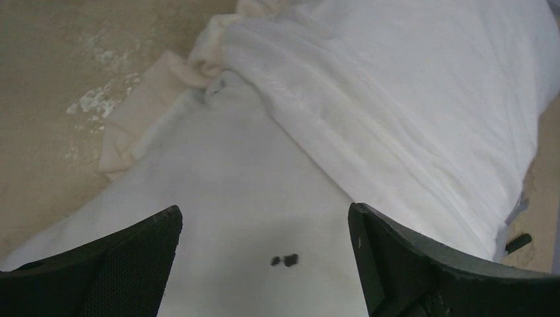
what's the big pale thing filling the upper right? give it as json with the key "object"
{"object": "white cloth"}
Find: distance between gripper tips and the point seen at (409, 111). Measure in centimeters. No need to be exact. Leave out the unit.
13
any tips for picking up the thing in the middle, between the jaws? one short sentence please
pinch a loose fold gently and lift it slowly so it doesn't snag or drag.
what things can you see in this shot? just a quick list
white cloth, beige fabric, dark gripper fingers
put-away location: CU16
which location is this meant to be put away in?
CU16
